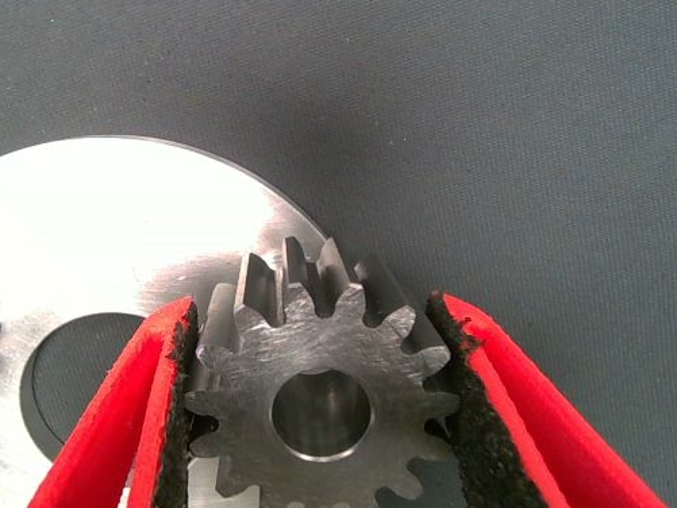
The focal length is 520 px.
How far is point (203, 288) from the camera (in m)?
0.132
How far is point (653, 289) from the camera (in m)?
0.139
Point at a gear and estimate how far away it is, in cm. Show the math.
Position in the image: (320, 360)
Edges: (195, 372), (434, 372)
Span in pixels = 434 - 195 = 239 px
Actual span ≈ 3.6 cm
Depth = focal length * actual span / span in pixels = 520 * 3.6 / 239 = 7.8 cm
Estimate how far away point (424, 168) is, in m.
0.132
